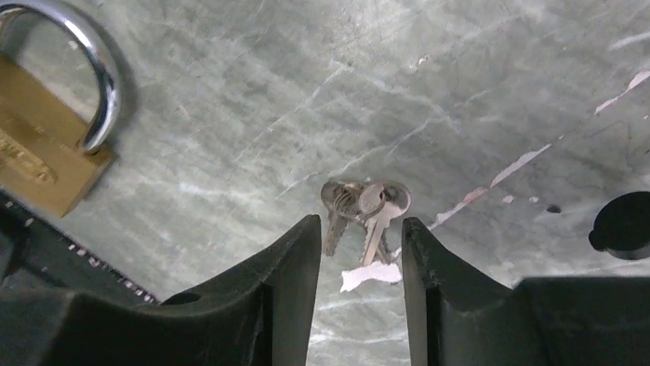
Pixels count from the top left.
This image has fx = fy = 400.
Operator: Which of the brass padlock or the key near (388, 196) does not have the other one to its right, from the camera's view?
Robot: the key
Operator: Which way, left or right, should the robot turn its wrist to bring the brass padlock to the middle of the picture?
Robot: left
